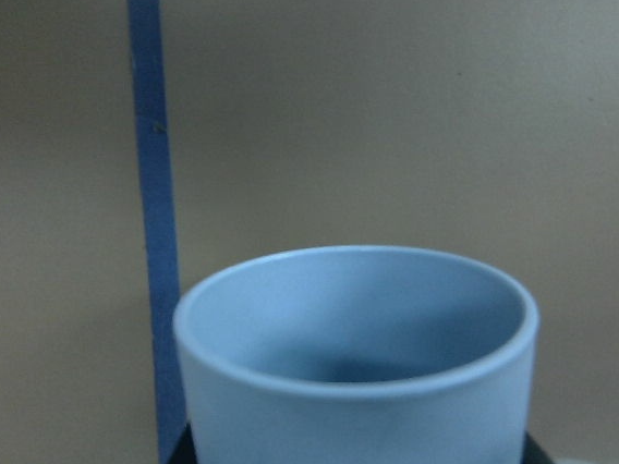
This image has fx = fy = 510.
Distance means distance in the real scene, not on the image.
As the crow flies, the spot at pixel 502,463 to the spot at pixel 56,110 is 6.8 inches.
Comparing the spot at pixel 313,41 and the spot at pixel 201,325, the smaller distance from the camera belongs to the spot at pixel 201,325.
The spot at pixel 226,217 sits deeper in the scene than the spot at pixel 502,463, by 2.7 inches.
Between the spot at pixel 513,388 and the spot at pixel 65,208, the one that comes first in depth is the spot at pixel 513,388.
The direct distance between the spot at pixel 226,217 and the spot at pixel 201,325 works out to 1.7 inches.
